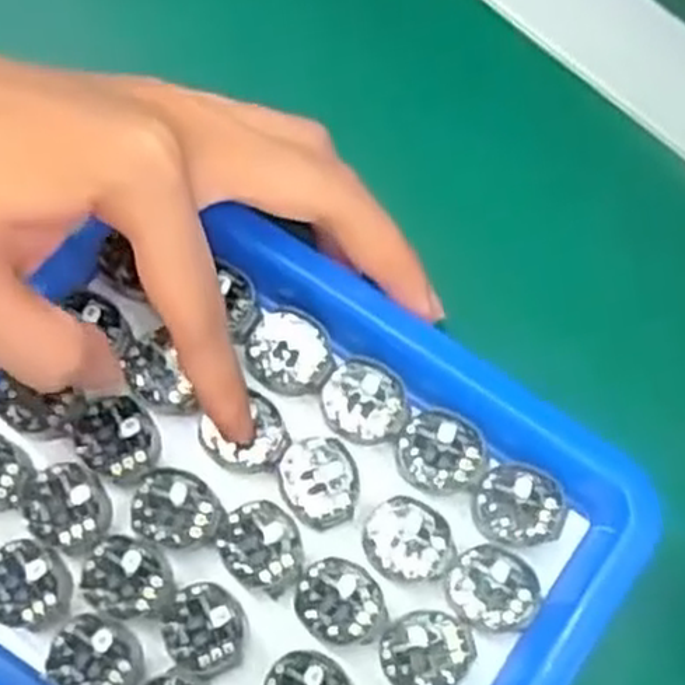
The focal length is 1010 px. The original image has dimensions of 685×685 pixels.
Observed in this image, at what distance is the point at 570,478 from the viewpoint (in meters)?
0.320

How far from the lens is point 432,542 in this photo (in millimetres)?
311

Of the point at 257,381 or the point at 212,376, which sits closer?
the point at 212,376

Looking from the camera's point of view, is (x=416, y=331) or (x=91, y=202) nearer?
(x=91, y=202)

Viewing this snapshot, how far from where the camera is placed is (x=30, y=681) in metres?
0.309

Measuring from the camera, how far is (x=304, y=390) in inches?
12.83

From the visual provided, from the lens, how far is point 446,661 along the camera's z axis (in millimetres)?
302

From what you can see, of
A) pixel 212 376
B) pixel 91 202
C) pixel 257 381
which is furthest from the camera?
pixel 257 381

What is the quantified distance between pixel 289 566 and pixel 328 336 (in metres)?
0.076

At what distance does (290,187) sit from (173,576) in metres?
0.124

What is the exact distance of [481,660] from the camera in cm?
30.6

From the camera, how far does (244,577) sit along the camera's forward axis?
1.018 feet

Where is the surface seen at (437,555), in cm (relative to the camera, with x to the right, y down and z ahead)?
(3.0, 6.6, 31.0)

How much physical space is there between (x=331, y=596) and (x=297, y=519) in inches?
1.03

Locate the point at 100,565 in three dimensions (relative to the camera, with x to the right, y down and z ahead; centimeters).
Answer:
(-7.6, 7.0, 31.1)

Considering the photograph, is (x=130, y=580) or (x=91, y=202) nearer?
(x=91, y=202)

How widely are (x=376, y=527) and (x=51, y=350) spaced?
11.4 cm

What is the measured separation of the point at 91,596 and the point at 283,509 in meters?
0.065

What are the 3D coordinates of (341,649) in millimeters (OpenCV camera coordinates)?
(0, 94, 304)

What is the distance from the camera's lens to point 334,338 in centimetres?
33.3

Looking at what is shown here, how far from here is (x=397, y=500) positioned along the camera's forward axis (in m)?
0.315

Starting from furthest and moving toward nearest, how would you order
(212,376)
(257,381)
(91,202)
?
(257,381) > (212,376) > (91,202)

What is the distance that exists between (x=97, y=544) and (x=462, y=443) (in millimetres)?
119
